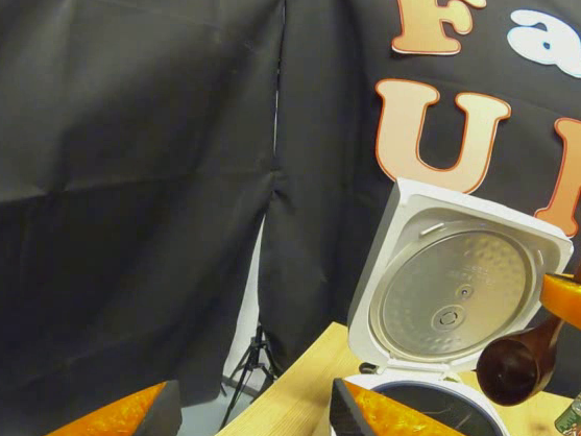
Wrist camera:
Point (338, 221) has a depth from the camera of nine hundred forty-seven millimetres.
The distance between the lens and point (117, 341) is five hundred eighty-nine millimetres.
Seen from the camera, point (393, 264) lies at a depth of three hundred twenty-one millimetres.
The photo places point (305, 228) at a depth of nine hundred ninety-two millimetres.
